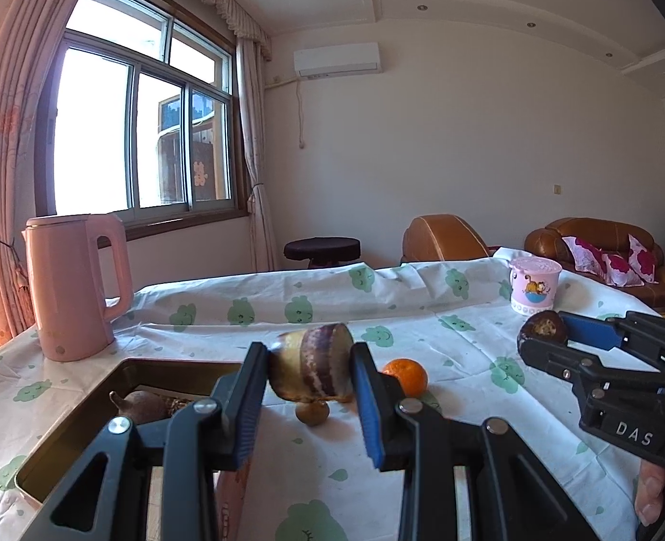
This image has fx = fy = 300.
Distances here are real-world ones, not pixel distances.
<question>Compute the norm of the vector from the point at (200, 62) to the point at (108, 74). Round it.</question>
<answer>110 cm</answer>
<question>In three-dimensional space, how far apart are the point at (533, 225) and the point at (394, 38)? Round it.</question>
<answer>217 cm</answer>
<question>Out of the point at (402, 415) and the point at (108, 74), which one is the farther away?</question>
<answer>the point at (108, 74)</answer>
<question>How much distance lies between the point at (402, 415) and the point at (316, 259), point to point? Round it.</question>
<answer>209 cm</answer>
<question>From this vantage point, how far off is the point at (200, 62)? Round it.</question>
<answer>177 cm</answer>
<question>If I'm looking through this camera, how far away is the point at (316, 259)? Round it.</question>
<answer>215 cm</answer>
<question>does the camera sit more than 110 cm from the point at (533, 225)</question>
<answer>yep</answer>
